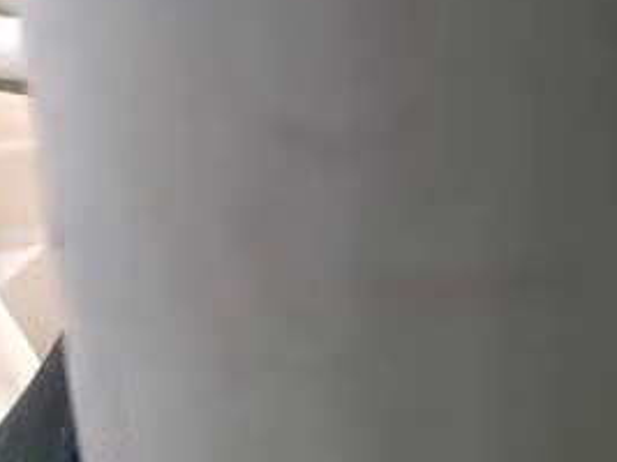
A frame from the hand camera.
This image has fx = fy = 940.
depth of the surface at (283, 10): 0.043 meters.
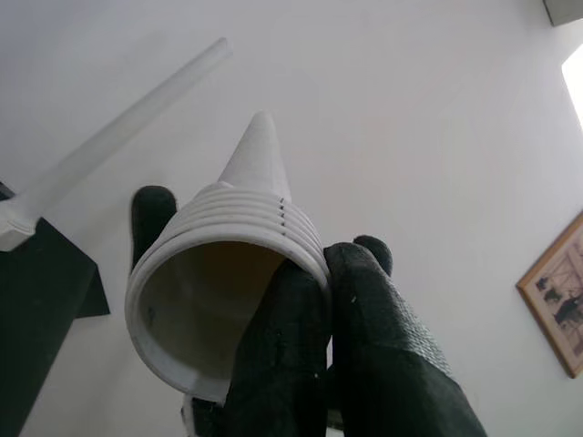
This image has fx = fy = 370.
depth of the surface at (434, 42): 0.815 meters.
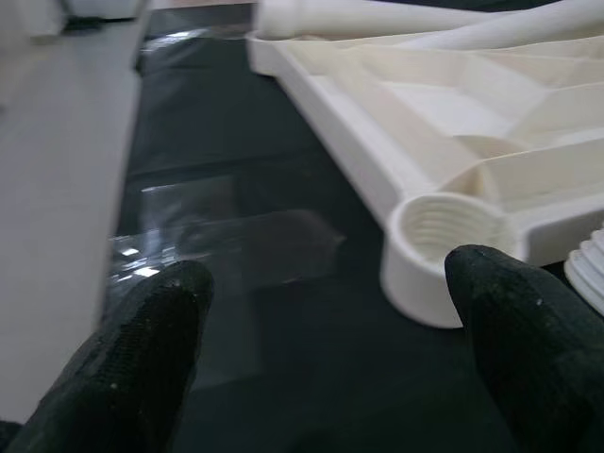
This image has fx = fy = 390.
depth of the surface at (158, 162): 0.297 meters.
